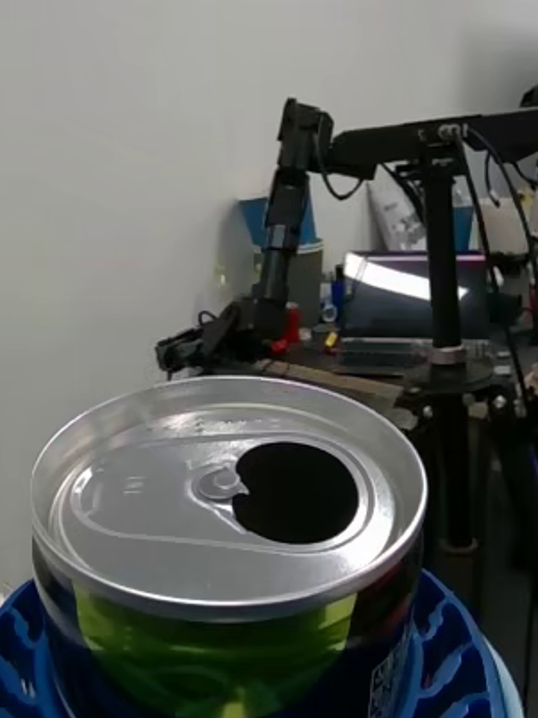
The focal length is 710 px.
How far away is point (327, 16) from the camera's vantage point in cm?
206.6

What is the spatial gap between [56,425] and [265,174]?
35.97 inches

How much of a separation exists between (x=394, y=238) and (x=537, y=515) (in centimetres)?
174.5

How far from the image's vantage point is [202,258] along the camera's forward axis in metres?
1.82

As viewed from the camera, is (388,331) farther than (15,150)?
Yes

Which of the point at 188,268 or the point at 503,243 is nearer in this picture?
the point at 188,268

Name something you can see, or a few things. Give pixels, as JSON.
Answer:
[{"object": "can", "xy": [233, 568]}]

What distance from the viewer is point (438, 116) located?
106.24 inches

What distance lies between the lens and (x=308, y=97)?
6.730ft

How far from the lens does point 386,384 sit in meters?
1.50

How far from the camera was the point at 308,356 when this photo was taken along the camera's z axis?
1.73 metres

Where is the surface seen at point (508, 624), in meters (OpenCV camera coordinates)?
(0.626, 0.696, 1.888)

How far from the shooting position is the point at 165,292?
5.689ft

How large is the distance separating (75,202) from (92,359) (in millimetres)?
355

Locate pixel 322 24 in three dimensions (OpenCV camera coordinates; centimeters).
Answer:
(15.8, -98.8, 204.8)

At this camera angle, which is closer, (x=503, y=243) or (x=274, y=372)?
(x=274, y=372)

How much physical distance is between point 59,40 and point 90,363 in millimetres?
692

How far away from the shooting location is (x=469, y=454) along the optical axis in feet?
2.77
